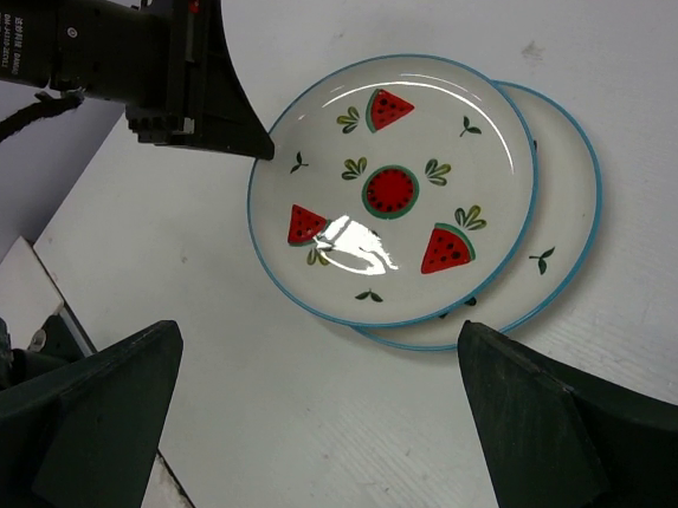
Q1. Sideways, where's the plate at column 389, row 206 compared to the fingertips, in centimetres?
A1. About 5 cm to the right.

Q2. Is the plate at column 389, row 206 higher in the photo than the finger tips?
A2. Yes.

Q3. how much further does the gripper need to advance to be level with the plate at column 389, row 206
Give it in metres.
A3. Approx. 0.17 m.

